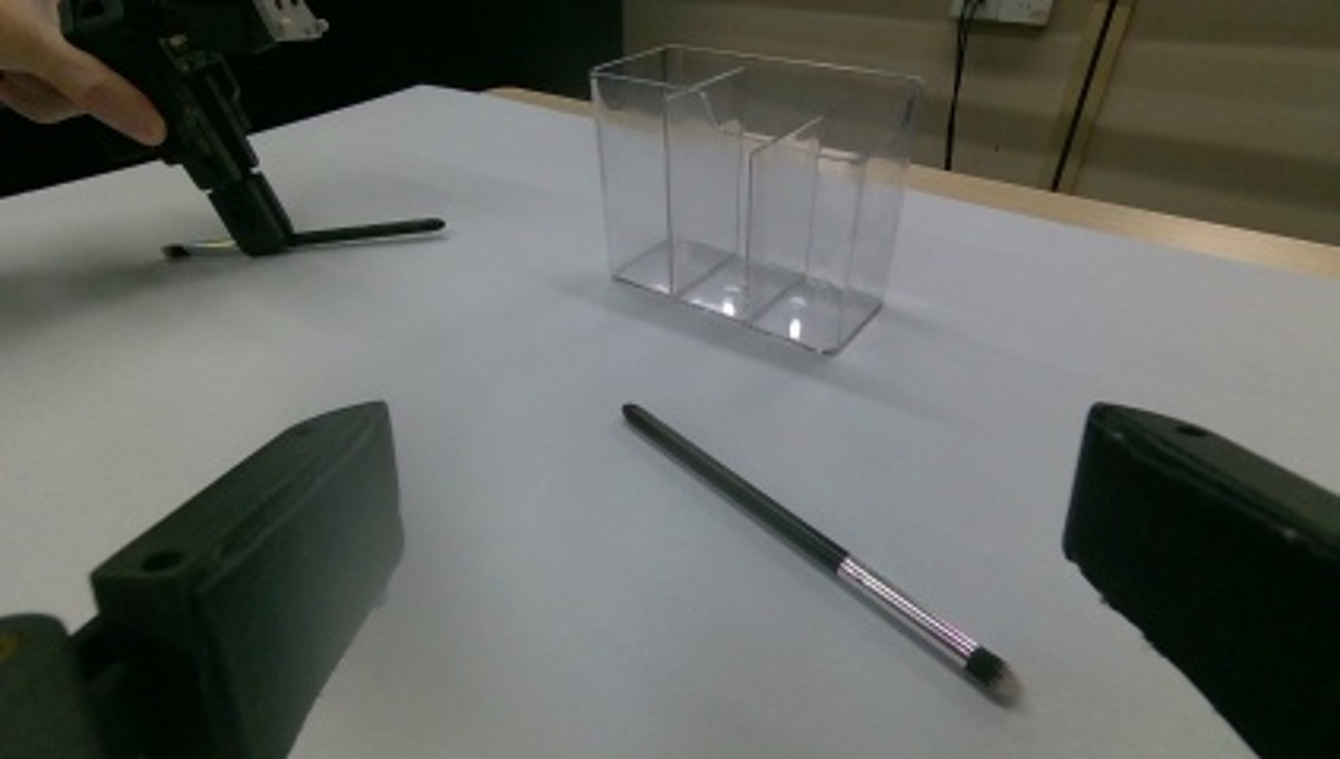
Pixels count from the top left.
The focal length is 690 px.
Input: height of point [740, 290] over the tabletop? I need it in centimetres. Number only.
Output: 1.8
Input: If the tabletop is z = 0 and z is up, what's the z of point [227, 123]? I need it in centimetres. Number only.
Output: 6.8
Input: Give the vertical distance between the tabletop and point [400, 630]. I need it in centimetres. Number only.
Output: 0.0
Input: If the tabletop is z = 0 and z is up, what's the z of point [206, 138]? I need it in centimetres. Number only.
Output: 6.8
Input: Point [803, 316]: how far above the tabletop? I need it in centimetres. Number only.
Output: 1.6
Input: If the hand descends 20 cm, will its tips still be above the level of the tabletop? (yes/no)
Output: no
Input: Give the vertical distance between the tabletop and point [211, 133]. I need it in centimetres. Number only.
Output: 6.8
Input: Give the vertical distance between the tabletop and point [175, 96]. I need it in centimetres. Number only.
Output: 9.0
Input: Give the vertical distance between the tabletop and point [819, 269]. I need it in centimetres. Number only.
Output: 3.9
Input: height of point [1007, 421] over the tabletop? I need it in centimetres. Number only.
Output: 0.0
